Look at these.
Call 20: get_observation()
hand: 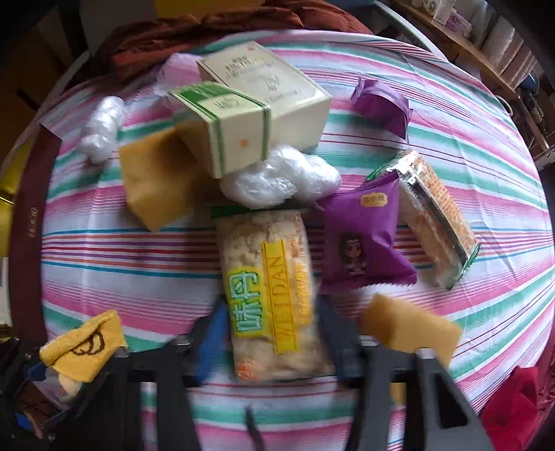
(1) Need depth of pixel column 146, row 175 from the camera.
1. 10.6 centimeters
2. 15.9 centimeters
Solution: 1.
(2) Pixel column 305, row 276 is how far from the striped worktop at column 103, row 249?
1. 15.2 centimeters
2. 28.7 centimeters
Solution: 1.
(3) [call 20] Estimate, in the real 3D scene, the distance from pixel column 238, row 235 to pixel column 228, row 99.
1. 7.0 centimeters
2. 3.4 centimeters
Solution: 1.
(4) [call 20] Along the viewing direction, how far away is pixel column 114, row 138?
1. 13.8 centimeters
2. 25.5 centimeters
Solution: 1.
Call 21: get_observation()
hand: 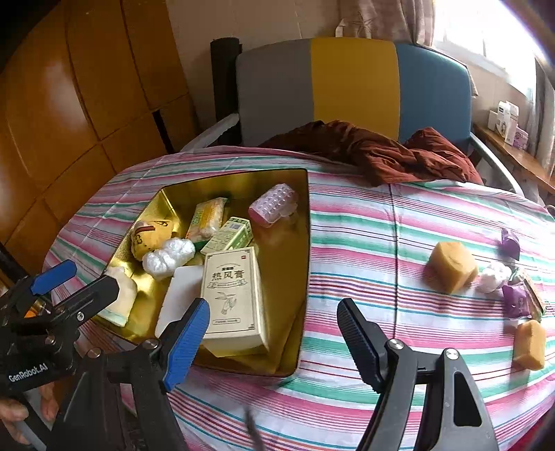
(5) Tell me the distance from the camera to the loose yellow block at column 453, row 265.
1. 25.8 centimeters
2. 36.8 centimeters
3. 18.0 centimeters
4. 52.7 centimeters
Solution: 3.
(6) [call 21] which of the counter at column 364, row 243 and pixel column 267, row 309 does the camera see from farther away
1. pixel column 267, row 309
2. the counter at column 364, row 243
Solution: 2.
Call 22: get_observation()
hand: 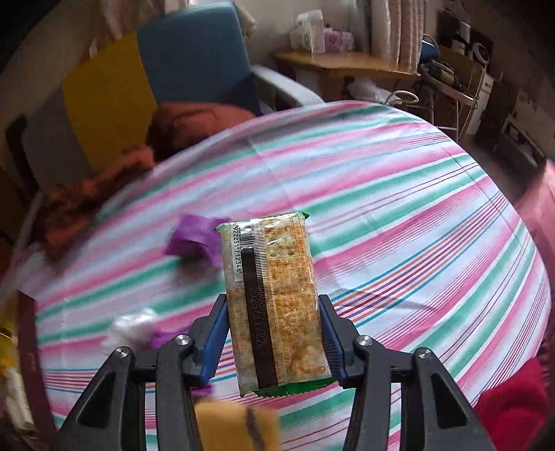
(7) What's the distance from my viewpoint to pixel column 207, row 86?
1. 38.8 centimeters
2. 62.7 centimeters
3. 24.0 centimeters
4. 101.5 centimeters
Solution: 2.
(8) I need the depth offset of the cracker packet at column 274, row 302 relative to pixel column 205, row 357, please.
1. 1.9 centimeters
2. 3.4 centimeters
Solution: 2.
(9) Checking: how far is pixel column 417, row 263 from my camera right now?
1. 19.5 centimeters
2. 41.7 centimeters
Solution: 1.
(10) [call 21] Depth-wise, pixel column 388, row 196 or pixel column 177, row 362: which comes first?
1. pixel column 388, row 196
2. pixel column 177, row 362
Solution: 2.
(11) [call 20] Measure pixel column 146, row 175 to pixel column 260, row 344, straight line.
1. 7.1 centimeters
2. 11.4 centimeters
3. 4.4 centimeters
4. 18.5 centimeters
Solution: 2.
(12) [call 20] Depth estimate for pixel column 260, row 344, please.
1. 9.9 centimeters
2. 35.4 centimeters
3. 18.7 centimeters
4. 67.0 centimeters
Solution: 1.
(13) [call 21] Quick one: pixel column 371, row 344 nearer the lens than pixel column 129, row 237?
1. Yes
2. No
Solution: 1.
